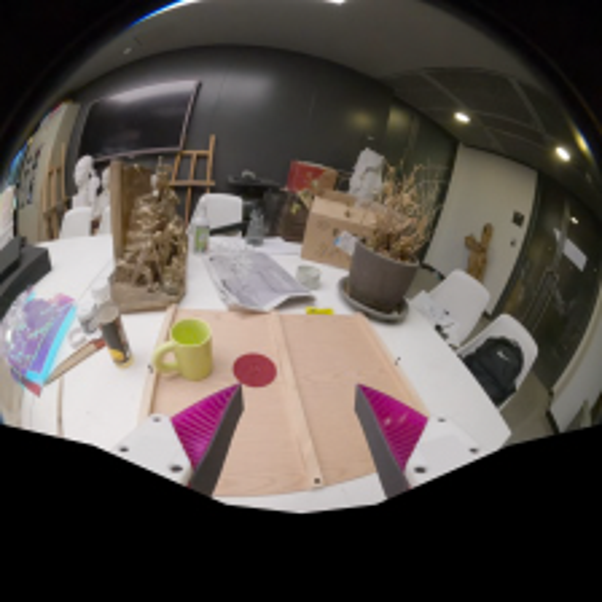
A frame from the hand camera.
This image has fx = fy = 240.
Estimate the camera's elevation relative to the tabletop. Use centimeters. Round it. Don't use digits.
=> thirty-eight centimetres
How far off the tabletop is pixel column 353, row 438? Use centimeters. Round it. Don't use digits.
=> zero centimetres
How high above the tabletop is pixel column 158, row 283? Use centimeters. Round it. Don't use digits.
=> five centimetres
